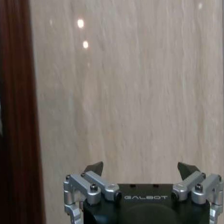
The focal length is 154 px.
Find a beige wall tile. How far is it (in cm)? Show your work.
Location: (131, 93)
Edges: (38, 112), (223, 109)
Size in pixels = √((223 - 38)² + (112 - 109)²) = 185 px
Actual size ≈ 47.2 cm
Depth = focal length · actual size / size in pixels = 154 · 47.2 / 185 = 39.3 cm
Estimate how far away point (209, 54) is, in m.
0.416
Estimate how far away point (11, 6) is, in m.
0.304
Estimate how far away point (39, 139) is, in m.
0.327
